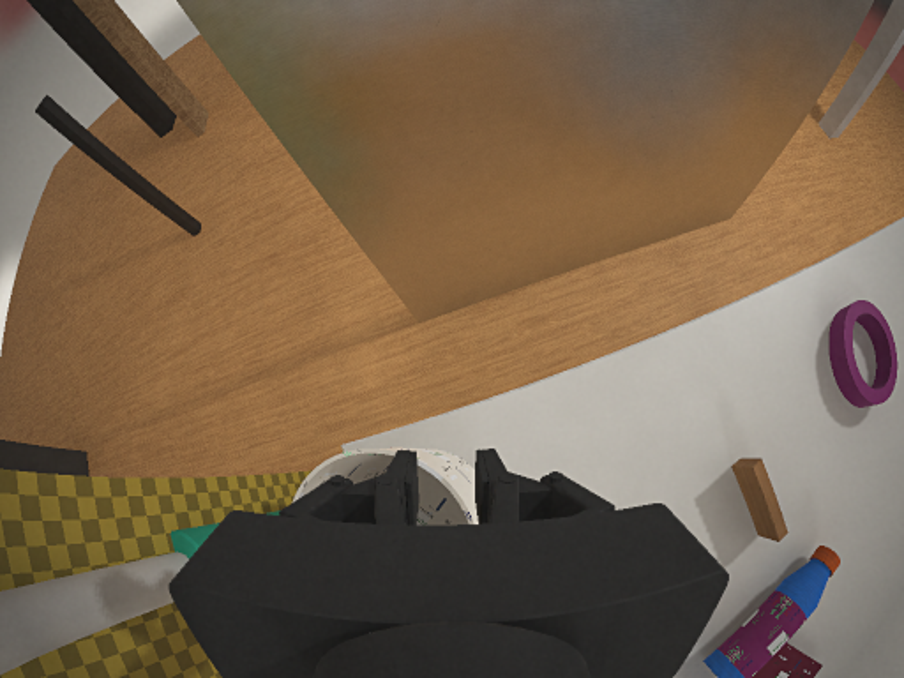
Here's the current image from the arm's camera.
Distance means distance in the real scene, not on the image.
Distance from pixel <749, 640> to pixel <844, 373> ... 24.3 cm
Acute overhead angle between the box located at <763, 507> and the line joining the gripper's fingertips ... 65 degrees
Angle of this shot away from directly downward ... 18 degrees
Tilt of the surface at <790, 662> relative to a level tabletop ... 0 degrees
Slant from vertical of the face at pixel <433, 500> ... 90 degrees
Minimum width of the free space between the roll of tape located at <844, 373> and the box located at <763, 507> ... 14.3 cm
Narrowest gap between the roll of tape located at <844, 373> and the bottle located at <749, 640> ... 13.7 cm
